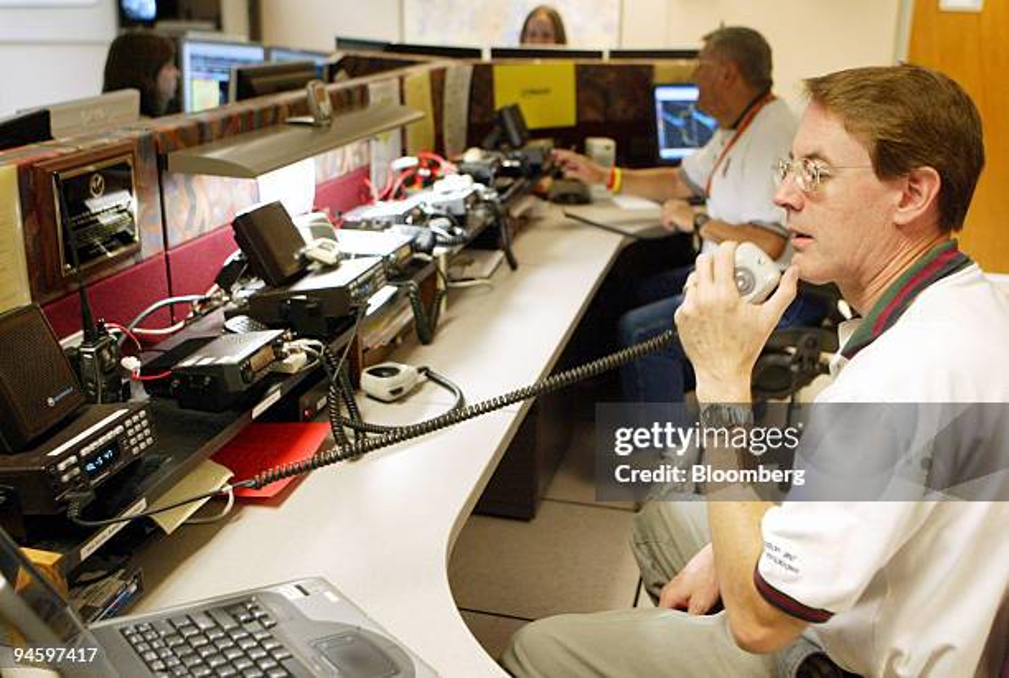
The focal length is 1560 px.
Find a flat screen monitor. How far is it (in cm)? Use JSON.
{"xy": [544, 53], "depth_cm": 465.8}
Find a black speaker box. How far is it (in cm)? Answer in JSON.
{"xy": [271, 243], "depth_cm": 267.1}
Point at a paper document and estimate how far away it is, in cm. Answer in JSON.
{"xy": [269, 452], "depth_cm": 248.7}
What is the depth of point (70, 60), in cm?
609.3
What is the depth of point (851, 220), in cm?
218.7
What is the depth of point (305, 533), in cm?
229.5
